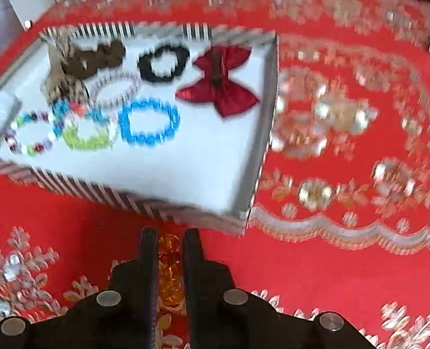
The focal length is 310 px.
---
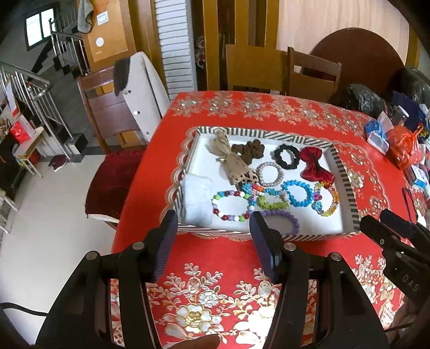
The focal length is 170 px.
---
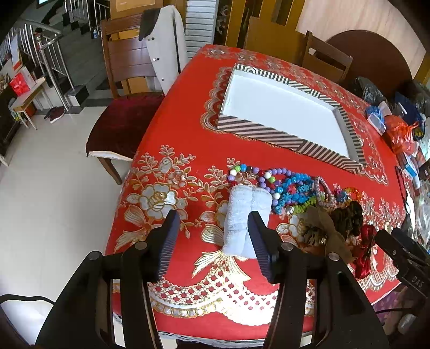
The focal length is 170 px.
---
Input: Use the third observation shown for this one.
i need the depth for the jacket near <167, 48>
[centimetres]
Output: The jacket near <167, 48> sits 62.0 centimeters from the camera.
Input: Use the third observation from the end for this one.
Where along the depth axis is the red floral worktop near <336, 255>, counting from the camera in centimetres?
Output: The camera's distance to the red floral worktop near <336, 255> comes out to 21.7 centimeters.
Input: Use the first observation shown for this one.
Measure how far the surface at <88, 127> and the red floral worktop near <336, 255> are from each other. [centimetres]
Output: Taking depth into account, the surface at <88, 127> and the red floral worktop near <336, 255> are 25.6 centimeters apart.
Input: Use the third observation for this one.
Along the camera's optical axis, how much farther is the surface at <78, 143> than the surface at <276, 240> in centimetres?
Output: The depth gap between the surface at <276, 240> and the farther surface at <78, 143> is 102.6 centimeters.
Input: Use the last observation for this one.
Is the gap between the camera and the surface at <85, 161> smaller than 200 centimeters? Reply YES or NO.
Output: YES
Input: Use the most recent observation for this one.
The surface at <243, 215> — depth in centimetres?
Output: The z-distance from the camera to the surface at <243, 215> is 17.3 centimeters.
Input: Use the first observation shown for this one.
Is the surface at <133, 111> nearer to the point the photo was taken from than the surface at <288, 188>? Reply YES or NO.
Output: NO
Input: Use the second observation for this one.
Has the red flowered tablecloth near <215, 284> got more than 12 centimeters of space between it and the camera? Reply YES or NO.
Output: YES
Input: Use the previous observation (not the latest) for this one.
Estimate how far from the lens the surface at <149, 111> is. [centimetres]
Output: The range from the camera to the surface at <149, 111> is 74.0 centimeters.
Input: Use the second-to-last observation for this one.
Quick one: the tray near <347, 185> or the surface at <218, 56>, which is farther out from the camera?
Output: Of the pair the surface at <218, 56> and the tray near <347, 185>, the one farther out is the surface at <218, 56>.
